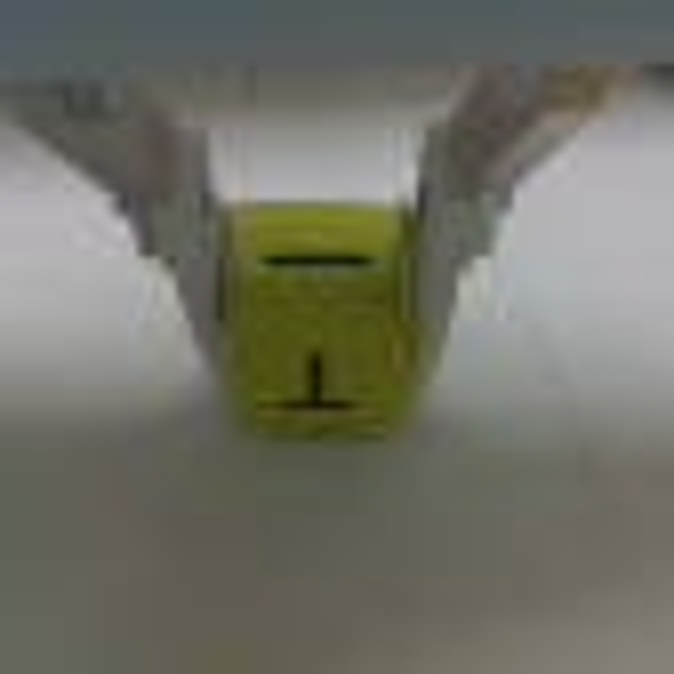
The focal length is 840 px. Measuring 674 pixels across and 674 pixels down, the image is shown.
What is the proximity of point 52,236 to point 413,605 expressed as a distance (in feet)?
0.40

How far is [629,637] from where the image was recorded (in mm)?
163

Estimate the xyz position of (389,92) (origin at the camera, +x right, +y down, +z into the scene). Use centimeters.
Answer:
(1.3, -7.3, 25.2)

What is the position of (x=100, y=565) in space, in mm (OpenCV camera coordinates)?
(-47, 43, 162)

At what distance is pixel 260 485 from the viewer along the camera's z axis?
0.17 meters

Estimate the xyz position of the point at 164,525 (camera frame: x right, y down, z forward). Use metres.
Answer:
(-0.036, 0.037, 0.168)

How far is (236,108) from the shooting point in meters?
0.24

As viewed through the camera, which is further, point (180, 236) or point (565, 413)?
point (565, 413)

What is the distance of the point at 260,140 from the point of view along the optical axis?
235 mm

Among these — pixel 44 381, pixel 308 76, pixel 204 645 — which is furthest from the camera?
pixel 308 76

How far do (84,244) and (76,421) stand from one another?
1.97 inches

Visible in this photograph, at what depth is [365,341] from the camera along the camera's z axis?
179mm

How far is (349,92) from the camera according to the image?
25.1 cm

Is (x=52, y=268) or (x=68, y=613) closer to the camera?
(x=68, y=613)

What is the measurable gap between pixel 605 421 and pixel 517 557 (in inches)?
1.62

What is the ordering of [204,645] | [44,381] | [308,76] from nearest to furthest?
[204,645], [44,381], [308,76]

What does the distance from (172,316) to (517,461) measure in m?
0.09

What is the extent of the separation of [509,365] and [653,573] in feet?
0.18

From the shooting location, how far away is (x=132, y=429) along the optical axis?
0.589ft

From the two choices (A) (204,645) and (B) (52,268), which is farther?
(B) (52,268)

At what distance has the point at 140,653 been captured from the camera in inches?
6.03

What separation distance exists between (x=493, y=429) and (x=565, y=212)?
74 mm

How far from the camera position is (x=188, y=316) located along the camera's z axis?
18.2 cm
